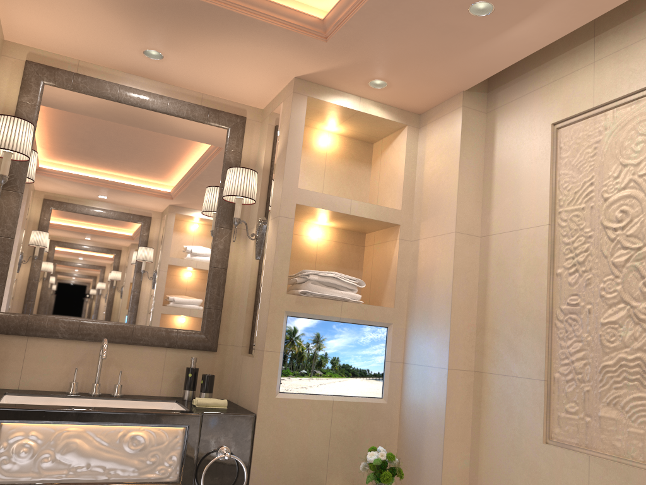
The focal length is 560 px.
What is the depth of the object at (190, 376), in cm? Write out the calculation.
Edges: (194, 357), (188, 401)
Real size ≈ 22.3 cm
Size in pixels = √((194 - 188)² + (401 - 357)²) = 44 px
Distance from the camera = focal length · real size / size in pixels = 560 · 22.3 / 44 = 283.8 cm
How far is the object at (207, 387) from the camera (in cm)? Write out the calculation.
Edges: (208, 374), (205, 397)
Real size ≈ 11.7 cm
Size in pixels = √((208 - 205)² + (397 - 374)²) = 23 px
Distance from the camera = focal length · real size / size in pixels = 560 · 11.7 / 23 = 284.9 cm
